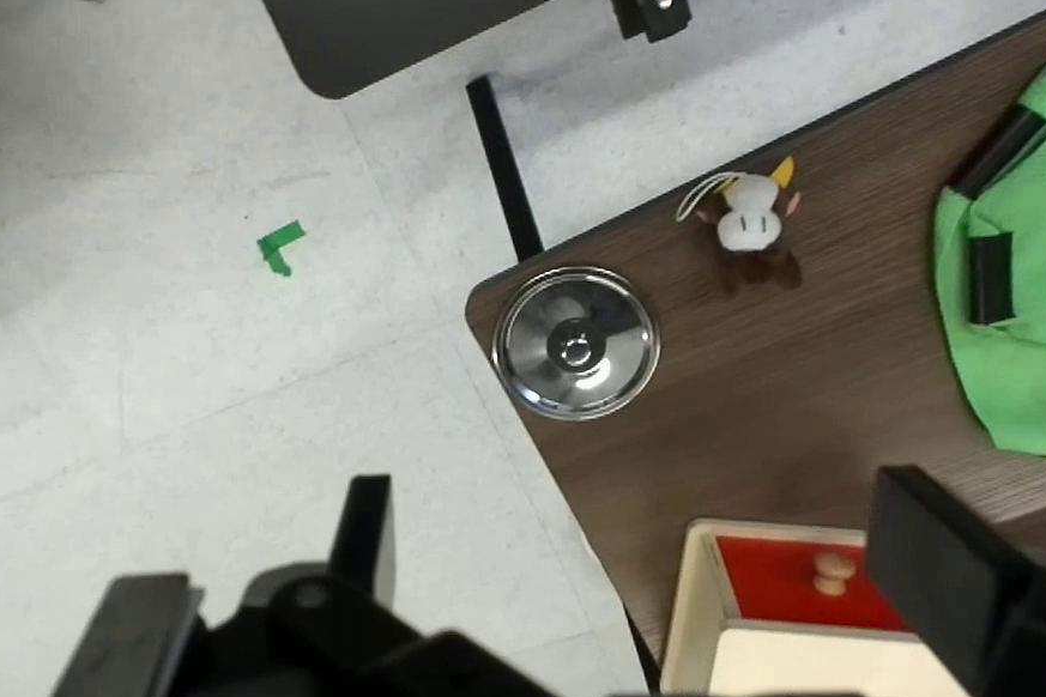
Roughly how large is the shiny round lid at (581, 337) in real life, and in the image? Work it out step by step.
Real size: about 9.7 cm
Edges: (520, 400), (630, 289)
Apparent size = sqrt((630 - 520)^2 + (400 - 289)^2) = 156 px
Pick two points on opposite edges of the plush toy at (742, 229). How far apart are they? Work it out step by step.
Real size: about 6.1 cm
Edges: (732, 172), (752, 283)
Apparent size = sqrt((752 - 732)^2 + (283 - 172)^2) = 113 px
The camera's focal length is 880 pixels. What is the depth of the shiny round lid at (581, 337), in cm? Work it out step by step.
Distance = focal length * real size / apparent size = 880 * 9.7 / 156 = 54.7 cm
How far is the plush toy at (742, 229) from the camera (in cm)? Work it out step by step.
Distance = focal length * real size / apparent size = 880 * 6.1 / 113 = 47.5 cm
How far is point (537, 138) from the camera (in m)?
1.17
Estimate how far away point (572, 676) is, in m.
1.64
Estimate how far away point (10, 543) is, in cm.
157.9
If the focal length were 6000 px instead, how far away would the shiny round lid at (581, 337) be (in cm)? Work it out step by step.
Distance = focal length * real size / apparent size = 6000 * 9.7 / 156 = 373.1 cm
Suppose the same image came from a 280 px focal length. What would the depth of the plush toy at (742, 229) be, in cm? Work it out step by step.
Distance = focal length * real size / apparent size = 280 * 6.1 / 113 = 15.1 cm
